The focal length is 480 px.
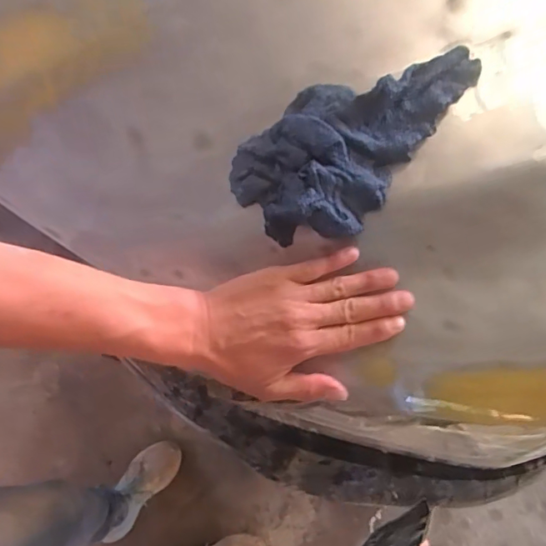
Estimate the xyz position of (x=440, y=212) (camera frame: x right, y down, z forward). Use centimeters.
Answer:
(14.2, -4.9, 40.2)

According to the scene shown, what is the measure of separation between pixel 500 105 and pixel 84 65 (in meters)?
0.387

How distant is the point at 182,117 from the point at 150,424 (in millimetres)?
1128

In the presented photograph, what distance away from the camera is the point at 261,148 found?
17.37 inches

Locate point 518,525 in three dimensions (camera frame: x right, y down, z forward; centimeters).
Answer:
(65.3, 67.3, 116.5)

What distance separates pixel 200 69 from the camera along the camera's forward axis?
1.543 ft

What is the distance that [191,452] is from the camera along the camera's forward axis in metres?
1.365

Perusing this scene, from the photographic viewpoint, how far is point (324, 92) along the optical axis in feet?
1.425

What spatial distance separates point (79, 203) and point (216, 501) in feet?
3.616

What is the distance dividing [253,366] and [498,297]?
0.212 m

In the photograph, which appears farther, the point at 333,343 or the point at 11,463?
the point at 11,463

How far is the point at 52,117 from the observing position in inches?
19.76

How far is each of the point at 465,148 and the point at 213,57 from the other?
0.240 m

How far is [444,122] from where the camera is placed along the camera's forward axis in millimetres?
420

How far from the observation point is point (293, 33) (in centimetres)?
46.2

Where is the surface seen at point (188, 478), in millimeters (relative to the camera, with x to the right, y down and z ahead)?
(-241, 599, 1367)

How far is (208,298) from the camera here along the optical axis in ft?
1.319

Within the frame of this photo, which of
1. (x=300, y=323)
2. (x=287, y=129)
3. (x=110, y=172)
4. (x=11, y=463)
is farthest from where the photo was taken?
(x=11, y=463)

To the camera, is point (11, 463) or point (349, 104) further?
point (11, 463)

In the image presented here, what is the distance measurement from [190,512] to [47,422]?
0.499m

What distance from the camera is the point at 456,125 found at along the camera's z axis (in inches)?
16.42

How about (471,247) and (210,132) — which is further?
(210,132)

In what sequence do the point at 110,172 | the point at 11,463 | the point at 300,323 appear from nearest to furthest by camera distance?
the point at 300,323, the point at 110,172, the point at 11,463
